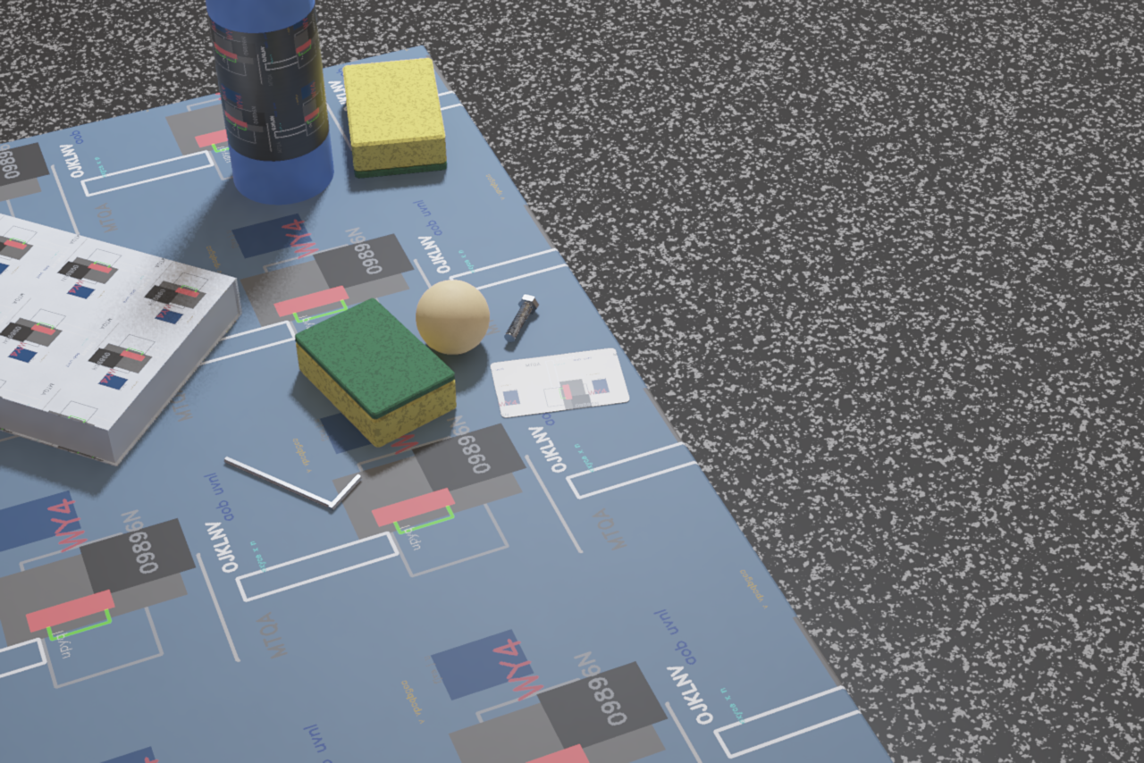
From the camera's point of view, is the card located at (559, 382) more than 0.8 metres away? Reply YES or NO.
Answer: YES
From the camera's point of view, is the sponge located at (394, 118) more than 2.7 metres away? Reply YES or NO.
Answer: NO
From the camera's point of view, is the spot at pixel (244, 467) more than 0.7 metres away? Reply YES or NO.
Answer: YES
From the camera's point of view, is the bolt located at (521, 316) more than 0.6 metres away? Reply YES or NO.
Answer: YES
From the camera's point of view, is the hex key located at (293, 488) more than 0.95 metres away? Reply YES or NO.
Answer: YES
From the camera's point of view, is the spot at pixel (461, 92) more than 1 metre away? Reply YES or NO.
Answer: YES
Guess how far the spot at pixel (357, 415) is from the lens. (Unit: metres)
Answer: I'd estimate 1.29 metres.
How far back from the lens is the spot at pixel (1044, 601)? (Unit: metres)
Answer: That's 2.02 metres.
